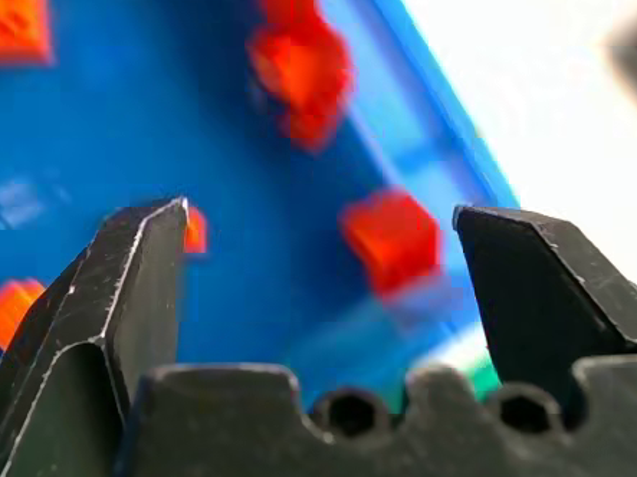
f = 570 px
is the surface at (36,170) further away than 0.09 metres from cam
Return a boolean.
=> true
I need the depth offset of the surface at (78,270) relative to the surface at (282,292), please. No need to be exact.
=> That's about -0.15 metres.
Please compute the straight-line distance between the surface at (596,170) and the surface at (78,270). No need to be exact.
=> It's about 0.27 metres.
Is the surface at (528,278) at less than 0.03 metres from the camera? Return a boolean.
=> false
